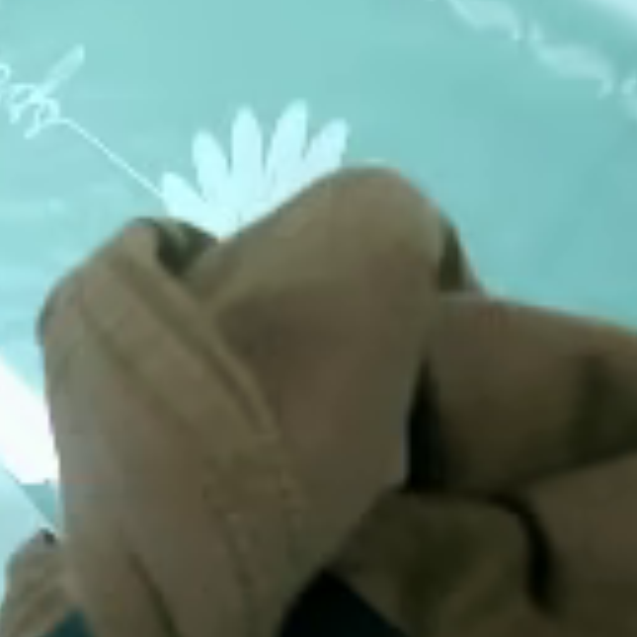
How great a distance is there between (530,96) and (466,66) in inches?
0.97

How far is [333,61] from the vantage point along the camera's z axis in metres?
0.394

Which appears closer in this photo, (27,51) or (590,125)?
(590,125)

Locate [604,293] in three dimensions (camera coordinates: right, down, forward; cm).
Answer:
(8.1, -0.7, 33.4)

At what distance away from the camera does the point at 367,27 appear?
388mm

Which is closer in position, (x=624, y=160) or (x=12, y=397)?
(x=624, y=160)

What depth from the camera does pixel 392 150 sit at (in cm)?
37.7

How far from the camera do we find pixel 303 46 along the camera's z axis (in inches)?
15.81

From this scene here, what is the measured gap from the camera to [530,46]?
355 millimetres

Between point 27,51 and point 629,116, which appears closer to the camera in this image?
point 629,116

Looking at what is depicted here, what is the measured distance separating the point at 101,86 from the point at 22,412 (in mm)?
139

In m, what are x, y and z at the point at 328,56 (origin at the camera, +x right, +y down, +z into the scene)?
(0.003, -0.091, 0.395)

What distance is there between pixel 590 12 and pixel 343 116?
0.282 feet

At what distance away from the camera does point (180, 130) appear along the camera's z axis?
0.429 metres

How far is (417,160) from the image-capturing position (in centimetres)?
37.2

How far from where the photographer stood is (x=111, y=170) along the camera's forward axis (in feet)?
1.471

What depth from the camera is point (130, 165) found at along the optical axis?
0.443 metres

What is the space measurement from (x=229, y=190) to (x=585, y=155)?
13.1 centimetres

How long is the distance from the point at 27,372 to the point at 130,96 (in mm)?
123

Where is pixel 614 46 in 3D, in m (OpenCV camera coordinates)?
(0.086, -0.079, 0.342)

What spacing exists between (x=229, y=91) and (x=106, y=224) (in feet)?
0.248
